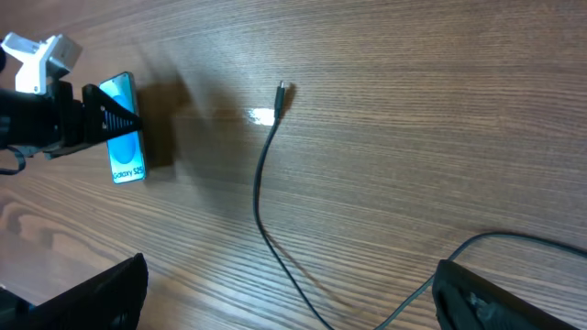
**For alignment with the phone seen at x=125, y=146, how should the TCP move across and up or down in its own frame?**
221 millimetres left, then 69 millimetres down.

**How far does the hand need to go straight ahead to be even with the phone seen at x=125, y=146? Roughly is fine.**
Roughly 293 millimetres.

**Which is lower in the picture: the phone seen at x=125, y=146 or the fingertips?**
The fingertips.

